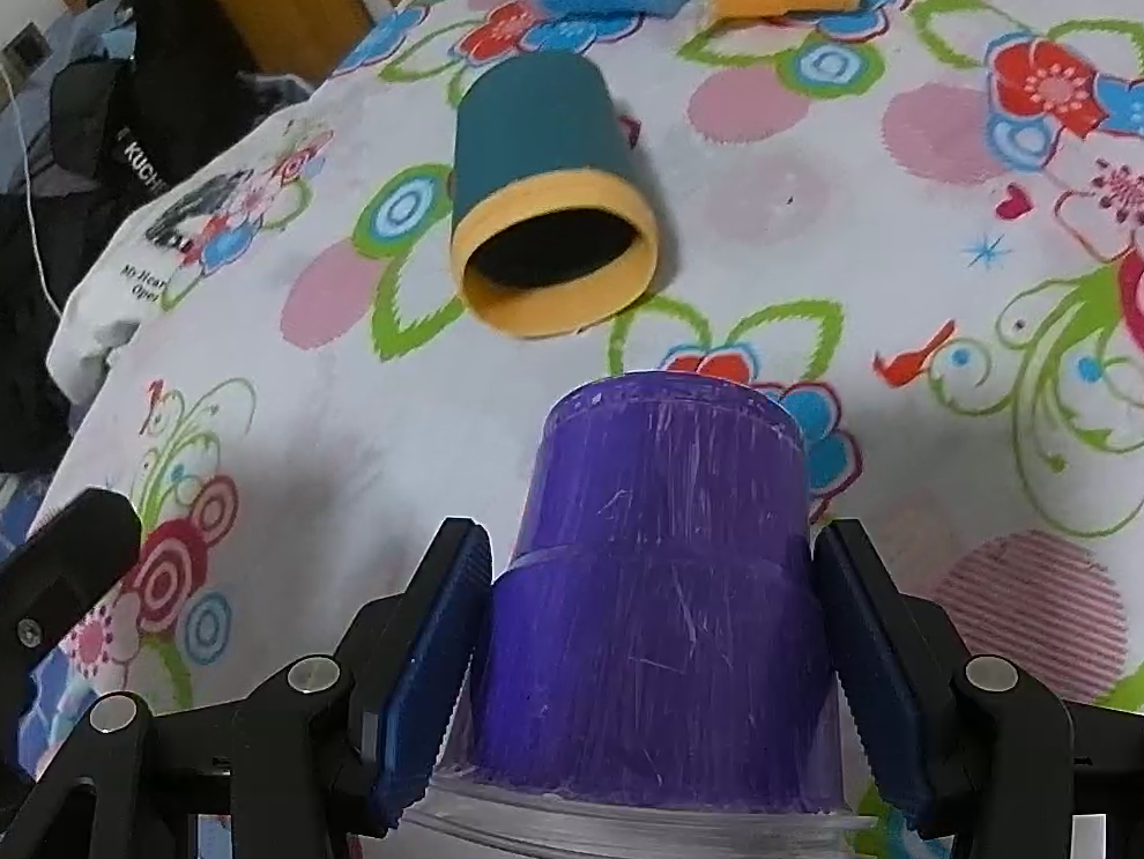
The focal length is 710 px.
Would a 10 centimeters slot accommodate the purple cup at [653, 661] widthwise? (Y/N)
Y.
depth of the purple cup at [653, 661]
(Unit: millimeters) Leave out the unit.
82
